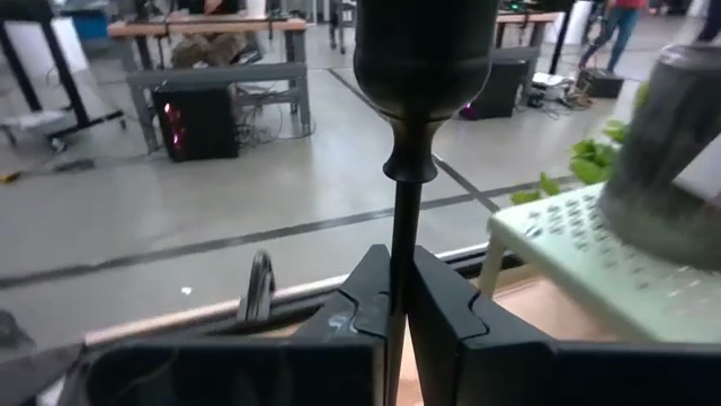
Of the point at (549,152) and the black slim-stemmed candle stick holder at (419,68), which one is farther from the camera?
The point at (549,152)
Which has more distance from the camera: the point at (404,73) or the point at (180,95)?
The point at (180,95)
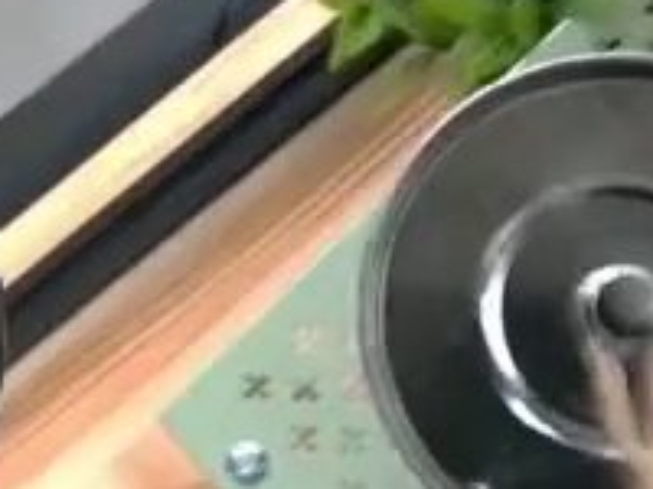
Of the point at (79,291) and the point at (419,324), which one is farther from the camera?
The point at (79,291)
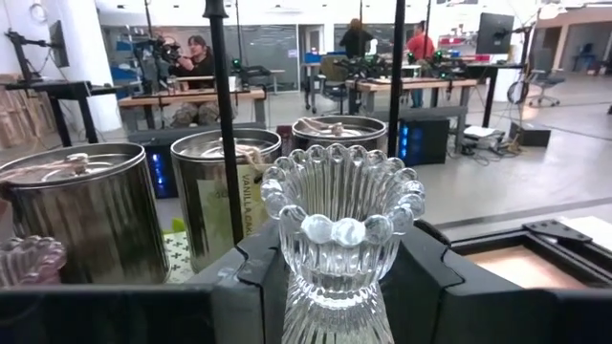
Of the point at (548,159) and the point at (123,294), which one is farther from the camera?
The point at (548,159)
